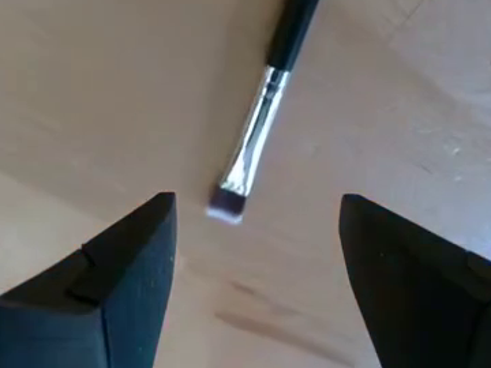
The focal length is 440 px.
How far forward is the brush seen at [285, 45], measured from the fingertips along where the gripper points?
22 mm
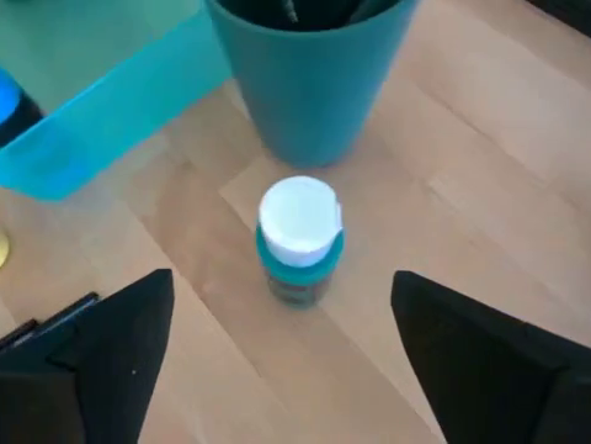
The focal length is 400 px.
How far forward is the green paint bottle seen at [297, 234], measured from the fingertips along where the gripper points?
23 mm
